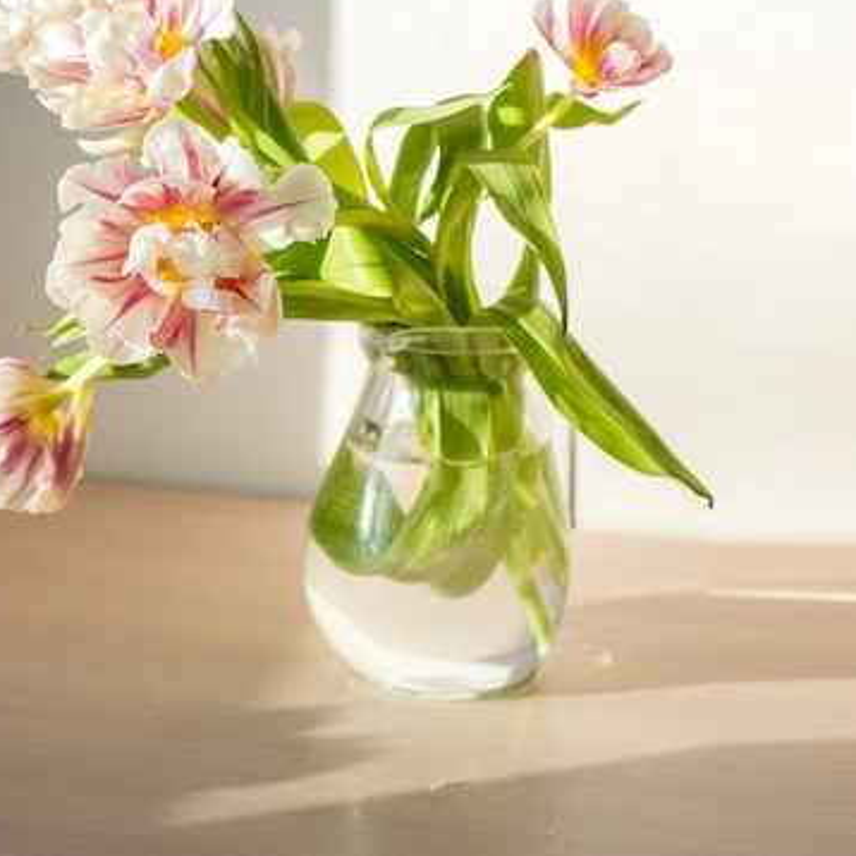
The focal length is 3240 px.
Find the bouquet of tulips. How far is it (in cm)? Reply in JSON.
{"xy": [264, 204], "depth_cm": 121.9}
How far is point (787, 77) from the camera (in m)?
1.580
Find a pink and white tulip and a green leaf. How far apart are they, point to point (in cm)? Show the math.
Pink and white tulip: pixel (180, 249), depth ≈ 120.4 cm
Green leaf: pixel (587, 390), depth ≈ 132.3 cm
Offset across the image ≈ 17.7 cm
Depth offset = 132.3 - 120.4 = 11.9 cm
Distance = √(offset across the image² + depth offset²) = √(17.7² + 11.9²) = 21.3 cm
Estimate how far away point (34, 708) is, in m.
1.378
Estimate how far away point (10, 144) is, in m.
1.684
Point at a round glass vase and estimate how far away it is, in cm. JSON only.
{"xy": [443, 520], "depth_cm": 135.2}
